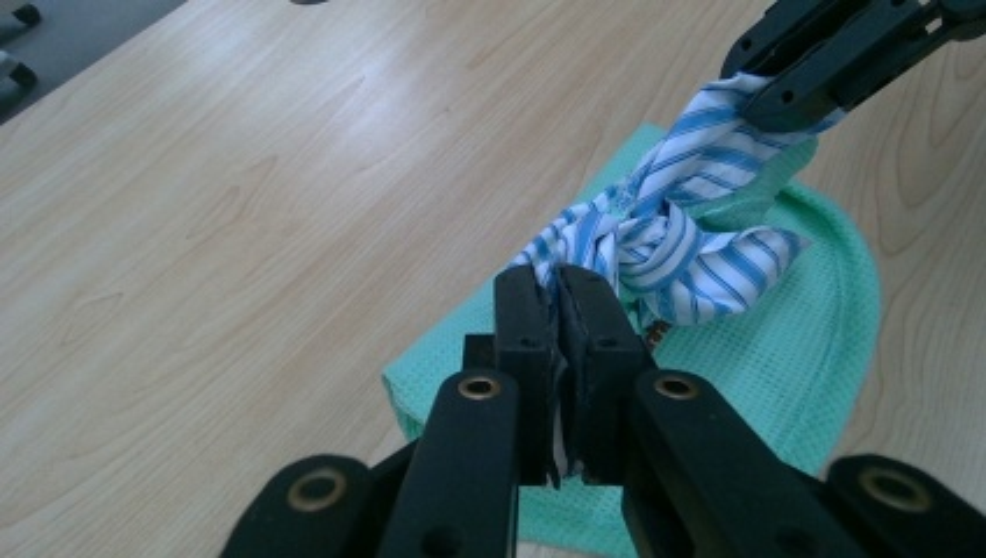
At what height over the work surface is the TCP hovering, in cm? approximately 8.1 centimetres
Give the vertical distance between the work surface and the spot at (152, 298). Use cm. approximately 0.0 centimetres
